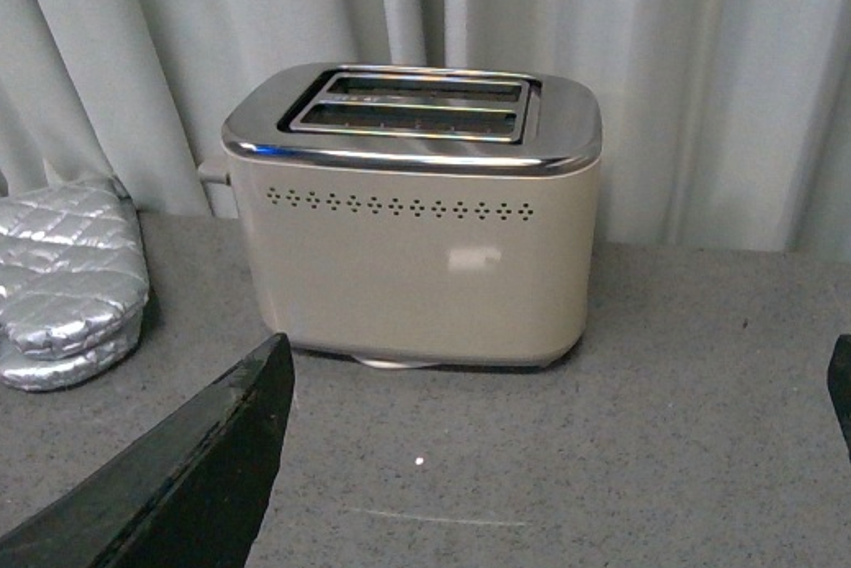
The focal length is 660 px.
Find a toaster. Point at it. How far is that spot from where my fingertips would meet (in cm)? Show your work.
Where the fingertips would meet: at (545, 352), depth: about 10.0 cm
Toaster: at (415, 201), depth: about 39.9 cm
Ahead = object depth - fingertip depth = 39.9 - 10.0 = 29.9 cm
Right of the fingertips: about -5.6 cm
Down from the fingertips: about -2.5 cm
Distance = sqrt(ahead^2 + right^2 + down^2) = sqrt(29.9^2 + (-5.6)^2 + (-2.5)^2) = 30.5 cm
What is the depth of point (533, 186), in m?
0.390
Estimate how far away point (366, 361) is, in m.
0.486
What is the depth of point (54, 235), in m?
0.586
